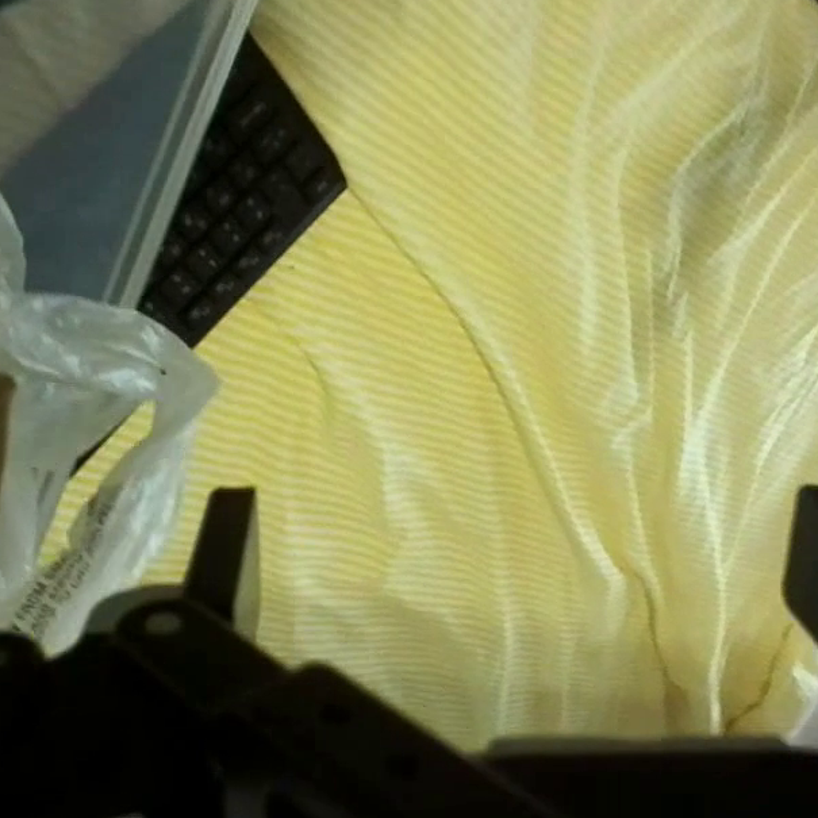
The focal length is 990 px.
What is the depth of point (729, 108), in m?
0.72
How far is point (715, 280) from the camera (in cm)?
79.4
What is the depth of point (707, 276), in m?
0.78
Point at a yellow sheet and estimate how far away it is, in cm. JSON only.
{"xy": [640, 287], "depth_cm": 74.4}
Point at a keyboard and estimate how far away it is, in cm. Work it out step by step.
Position in the image: (267, 181)
Edge pixels: (201, 339), (298, 104)
Apparent size = sqrt((298 - 201)^2 + (339 - 104)^2) = 254 px
True size: about 13.0 cm
Distance from the camera = focal length * true size / apparent size = 990 * 13.0 / 254 = 50.7 cm
